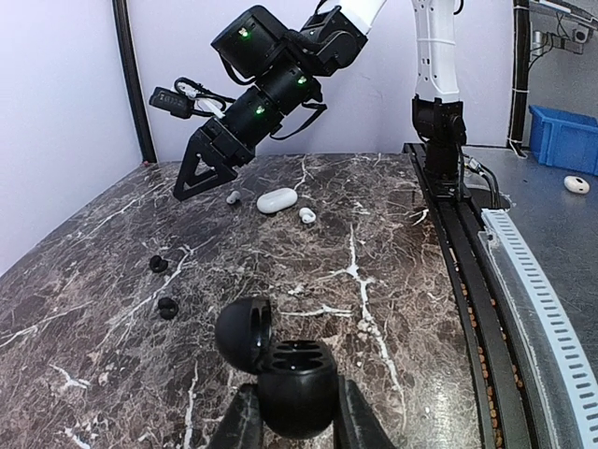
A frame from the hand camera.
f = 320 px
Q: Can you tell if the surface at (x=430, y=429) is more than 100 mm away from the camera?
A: yes
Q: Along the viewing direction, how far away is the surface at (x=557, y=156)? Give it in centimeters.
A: 53.6 cm
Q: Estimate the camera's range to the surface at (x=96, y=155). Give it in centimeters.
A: 69.4 cm
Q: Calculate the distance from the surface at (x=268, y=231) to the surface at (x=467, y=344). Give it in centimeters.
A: 29.6 cm
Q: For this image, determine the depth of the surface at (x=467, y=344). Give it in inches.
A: 9.7 in
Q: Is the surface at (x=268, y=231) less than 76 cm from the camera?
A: yes
